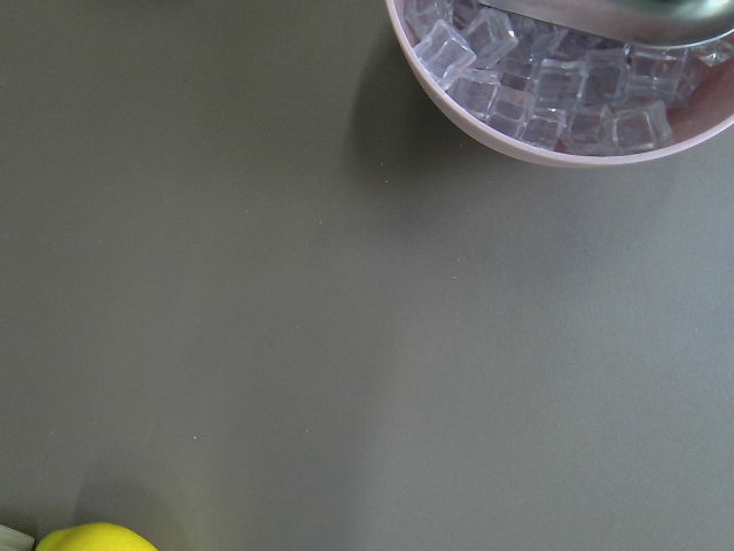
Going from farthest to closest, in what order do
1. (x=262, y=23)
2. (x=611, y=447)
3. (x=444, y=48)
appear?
(x=262, y=23)
(x=611, y=447)
(x=444, y=48)

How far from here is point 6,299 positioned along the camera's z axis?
345 millimetres

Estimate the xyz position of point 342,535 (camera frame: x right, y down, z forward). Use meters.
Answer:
(-0.016, 0.163, 0.330)

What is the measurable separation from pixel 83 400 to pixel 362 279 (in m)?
0.196

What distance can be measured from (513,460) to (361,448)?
94mm

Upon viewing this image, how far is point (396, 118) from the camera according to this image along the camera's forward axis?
339 mm

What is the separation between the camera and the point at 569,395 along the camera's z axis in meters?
0.327

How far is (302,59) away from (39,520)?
1.122 feet

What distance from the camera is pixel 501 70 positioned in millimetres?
286

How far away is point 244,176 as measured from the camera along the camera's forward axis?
34.2cm

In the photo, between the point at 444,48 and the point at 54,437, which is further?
the point at 54,437

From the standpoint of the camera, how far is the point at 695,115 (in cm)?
27.0

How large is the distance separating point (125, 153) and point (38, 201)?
66 mm

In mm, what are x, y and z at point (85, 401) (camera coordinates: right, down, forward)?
(-182, 82, 341)

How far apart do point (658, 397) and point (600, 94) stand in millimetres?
185

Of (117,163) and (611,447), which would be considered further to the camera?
(117,163)

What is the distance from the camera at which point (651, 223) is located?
33.0cm

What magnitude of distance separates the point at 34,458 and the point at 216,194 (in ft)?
0.678

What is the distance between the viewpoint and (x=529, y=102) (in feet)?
0.943

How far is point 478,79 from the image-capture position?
0.934 ft

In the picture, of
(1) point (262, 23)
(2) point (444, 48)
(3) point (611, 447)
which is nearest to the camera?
(2) point (444, 48)

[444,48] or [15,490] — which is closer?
[444,48]

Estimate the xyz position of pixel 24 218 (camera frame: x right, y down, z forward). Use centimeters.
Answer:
(-22.6, -3.6, 34.7)
